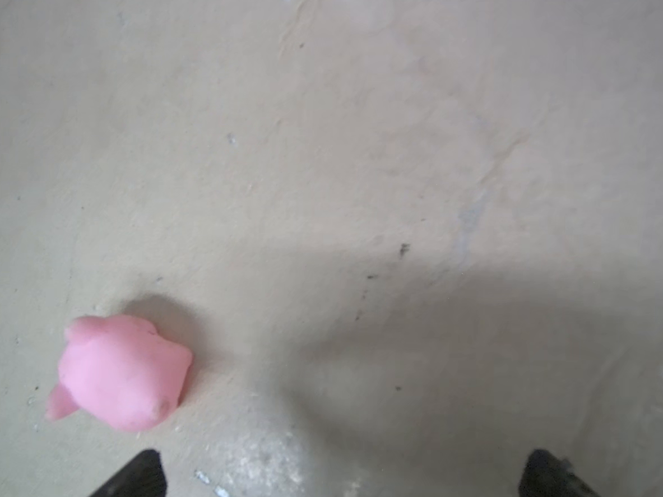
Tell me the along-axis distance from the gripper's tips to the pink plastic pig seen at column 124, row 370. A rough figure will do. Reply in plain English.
Along where the gripper points, the separation between its tips and the pink plastic pig seen at column 124, row 370 is 0.03m.
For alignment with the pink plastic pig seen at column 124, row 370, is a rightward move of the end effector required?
No
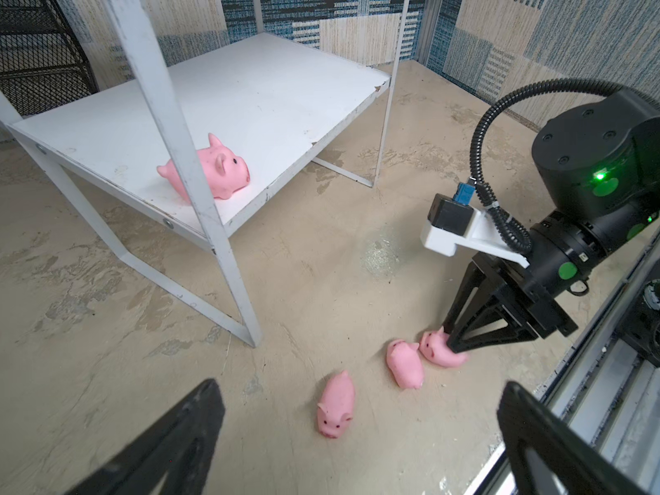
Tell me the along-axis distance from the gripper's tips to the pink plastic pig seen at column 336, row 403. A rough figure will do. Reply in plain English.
Along where the gripper points, the separation between its tips and the pink plastic pig seen at column 336, row 403 is 0.10m.
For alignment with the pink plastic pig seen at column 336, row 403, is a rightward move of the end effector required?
No
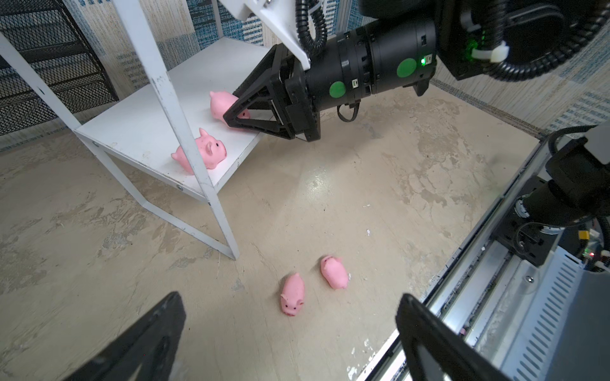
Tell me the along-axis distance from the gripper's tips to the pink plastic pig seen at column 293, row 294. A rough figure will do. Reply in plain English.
Along where the gripper points, the separation between its tips and the pink plastic pig seen at column 293, row 294 is 0.13m.
